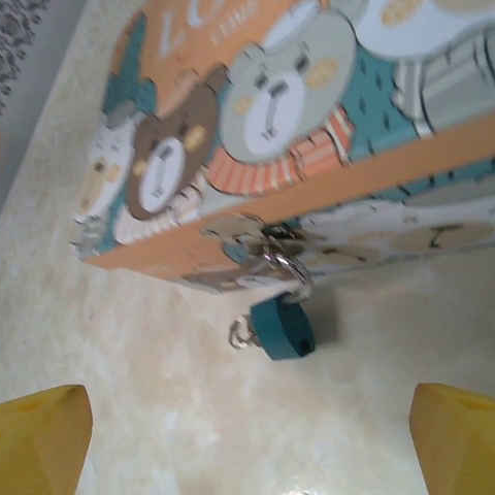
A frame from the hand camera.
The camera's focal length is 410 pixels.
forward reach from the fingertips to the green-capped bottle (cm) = No green-capped bottle in this image.
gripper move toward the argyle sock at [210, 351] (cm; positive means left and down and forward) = Not in the image.
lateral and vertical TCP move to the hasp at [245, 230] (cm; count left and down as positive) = 0.1, -2.7
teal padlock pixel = [285, 328]
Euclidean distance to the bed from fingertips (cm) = No bed in view.
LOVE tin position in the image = [331, 124]
